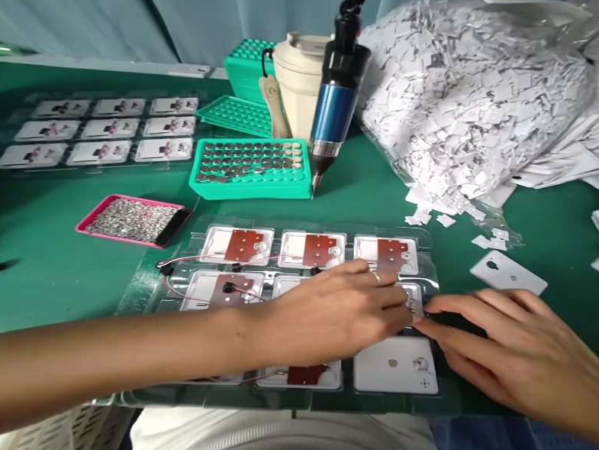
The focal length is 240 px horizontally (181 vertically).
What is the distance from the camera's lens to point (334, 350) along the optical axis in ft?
0.518

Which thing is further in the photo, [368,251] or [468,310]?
[368,251]

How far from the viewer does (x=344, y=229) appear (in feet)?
0.919

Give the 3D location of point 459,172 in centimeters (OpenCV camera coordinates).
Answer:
(20.3, -8.9, 28.6)

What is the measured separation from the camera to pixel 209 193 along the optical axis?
0.284m

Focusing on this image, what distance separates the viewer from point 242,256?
263 millimetres

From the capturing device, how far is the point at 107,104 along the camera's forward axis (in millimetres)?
398

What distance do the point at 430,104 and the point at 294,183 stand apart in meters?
0.199

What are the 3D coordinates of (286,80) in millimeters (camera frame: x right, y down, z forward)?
(-13, -207, 258)

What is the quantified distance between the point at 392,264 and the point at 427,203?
12.7 cm

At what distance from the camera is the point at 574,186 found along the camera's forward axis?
1.062ft

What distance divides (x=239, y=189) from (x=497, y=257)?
1.034ft

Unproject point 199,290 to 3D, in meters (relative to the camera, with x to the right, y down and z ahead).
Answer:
(-0.095, 0.084, 0.247)

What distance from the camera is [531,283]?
24.2 cm

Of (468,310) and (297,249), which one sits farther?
(297,249)

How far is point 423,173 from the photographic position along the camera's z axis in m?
0.289

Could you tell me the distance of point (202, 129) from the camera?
37.3 centimetres

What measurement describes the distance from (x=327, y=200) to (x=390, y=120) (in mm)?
155

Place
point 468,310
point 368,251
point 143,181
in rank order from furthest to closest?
point 143,181, point 368,251, point 468,310

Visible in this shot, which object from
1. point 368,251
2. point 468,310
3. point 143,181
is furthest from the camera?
point 143,181

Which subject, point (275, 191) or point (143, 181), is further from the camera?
point (143, 181)

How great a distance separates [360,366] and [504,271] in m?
0.204

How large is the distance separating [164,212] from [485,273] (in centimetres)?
37.7
